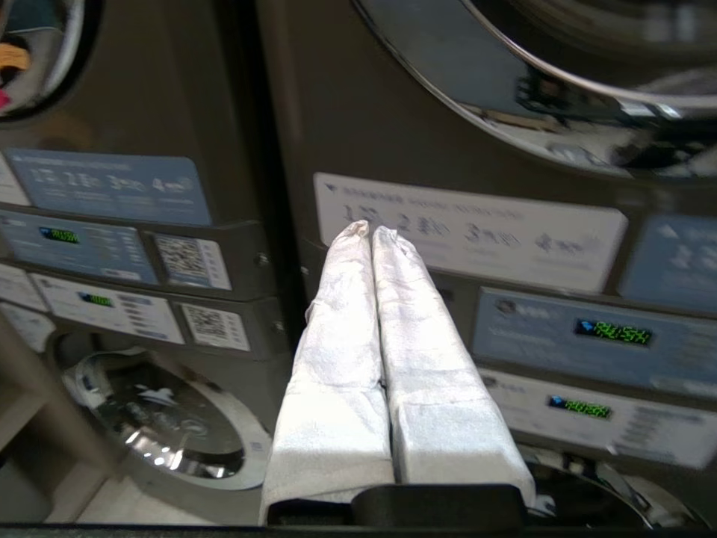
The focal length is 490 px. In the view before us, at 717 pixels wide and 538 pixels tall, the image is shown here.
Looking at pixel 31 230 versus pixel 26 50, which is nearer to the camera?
pixel 26 50

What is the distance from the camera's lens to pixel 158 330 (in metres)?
0.759

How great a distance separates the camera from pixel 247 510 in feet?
3.771

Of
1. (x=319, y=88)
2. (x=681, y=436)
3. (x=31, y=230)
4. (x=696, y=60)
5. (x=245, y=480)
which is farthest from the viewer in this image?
(x=245, y=480)

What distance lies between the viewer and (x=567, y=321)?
1.668 ft

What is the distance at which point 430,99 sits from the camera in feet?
1.272

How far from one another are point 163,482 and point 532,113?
120.8cm

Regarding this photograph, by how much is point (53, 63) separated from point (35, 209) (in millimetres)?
253

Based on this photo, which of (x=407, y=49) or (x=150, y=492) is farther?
(x=150, y=492)

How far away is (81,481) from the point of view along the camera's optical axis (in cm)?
142.0

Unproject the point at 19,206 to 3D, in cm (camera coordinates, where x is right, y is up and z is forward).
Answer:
(-47.9, 8.8, 66.0)

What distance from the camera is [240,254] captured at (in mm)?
611

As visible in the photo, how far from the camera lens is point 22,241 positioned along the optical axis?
715 mm

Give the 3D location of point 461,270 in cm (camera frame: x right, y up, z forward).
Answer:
(10.1, -0.1, 49.7)

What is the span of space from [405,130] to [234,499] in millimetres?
1021

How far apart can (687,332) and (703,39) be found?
0.276 meters

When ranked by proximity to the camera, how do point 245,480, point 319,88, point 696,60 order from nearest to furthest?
point 696,60
point 319,88
point 245,480

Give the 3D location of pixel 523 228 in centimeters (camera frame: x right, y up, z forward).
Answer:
(14.5, 3.6, 44.6)

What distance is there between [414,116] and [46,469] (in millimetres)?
1560

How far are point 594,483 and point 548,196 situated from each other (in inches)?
20.24

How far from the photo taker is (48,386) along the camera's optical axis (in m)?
1.129

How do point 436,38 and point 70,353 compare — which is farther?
point 70,353

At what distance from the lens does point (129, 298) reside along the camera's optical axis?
72.4 cm
